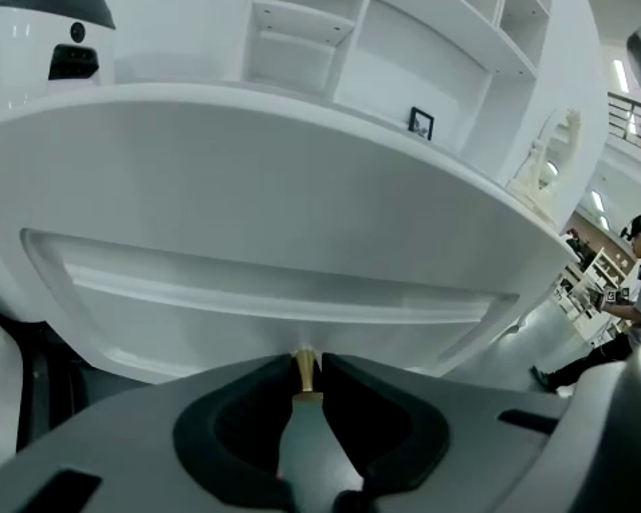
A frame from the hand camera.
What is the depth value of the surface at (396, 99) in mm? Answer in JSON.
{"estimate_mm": 688}

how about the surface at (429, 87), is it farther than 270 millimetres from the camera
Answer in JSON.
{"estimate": true}

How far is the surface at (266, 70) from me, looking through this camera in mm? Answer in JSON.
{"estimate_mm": 557}

